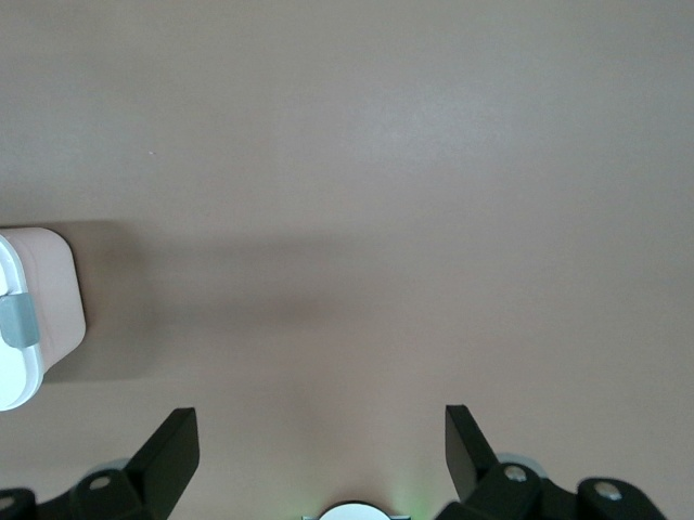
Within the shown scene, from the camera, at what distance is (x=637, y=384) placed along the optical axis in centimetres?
65.2

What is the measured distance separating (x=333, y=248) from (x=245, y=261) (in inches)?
5.24

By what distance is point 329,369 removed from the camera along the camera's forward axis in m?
0.66

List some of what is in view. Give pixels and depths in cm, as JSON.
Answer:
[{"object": "box", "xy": [16, 358], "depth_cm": 50.6}]

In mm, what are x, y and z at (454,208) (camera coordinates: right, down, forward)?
(151, -76, 602)

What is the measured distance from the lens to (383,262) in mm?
622

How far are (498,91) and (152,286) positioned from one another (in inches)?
22.67

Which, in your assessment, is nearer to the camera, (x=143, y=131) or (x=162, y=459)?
(x=162, y=459)

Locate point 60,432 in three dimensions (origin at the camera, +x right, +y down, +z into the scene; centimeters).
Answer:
(-48.7, 28.8, 69.9)

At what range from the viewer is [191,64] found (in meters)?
0.57

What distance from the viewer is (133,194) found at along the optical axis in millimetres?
610

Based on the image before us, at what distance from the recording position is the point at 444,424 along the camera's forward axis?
677 millimetres

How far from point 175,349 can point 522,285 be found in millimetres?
544

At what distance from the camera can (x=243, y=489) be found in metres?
0.71

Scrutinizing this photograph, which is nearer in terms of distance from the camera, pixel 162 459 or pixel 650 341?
pixel 162 459

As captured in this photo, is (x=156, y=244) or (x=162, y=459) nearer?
(x=162, y=459)

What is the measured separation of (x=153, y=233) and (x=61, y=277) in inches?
5.29

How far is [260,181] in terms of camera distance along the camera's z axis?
1.973 feet
